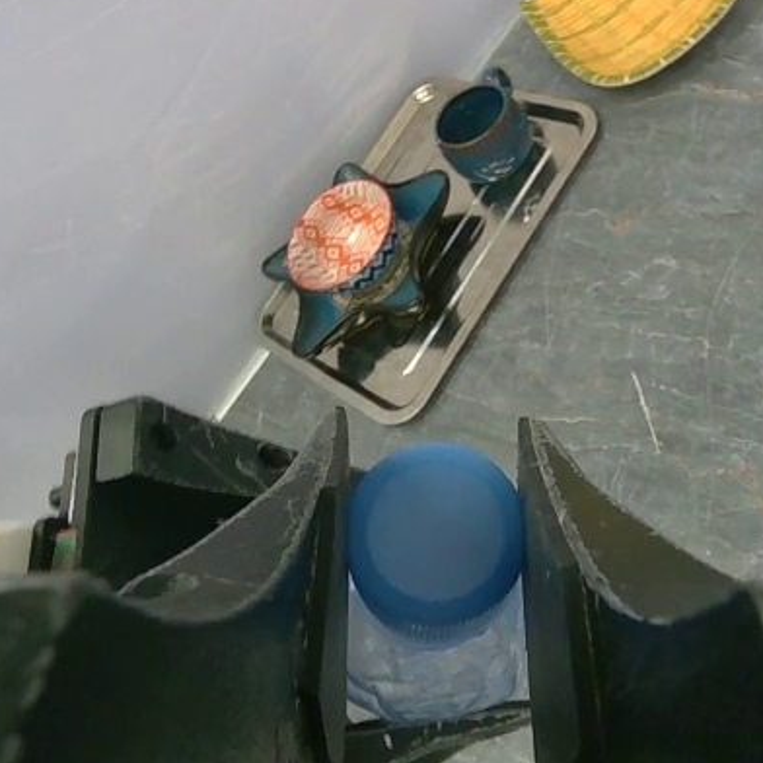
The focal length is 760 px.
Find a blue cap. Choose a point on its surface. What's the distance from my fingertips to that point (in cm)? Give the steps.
Where the fingertips would meet: pixel (444, 436), depth ~ 14.9 cm
Blue cap: pixel (411, 512), depth ~ 9.7 cm
Forward = object depth - fingertip depth = 9.7 - 14.9 = -5.2 cm
Right of the fingertips ~ -0.3 cm
Down from the fingertips ~ 0.3 cm
Straight-line distance = sqrt(forward**2 + right**2 + down**2) = sqrt((-5.2)**2 + (-0.3)**2 + 0.3**2) = 5.2 cm
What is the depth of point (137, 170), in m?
0.685
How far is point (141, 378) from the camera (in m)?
0.775
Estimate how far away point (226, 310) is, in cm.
81.0
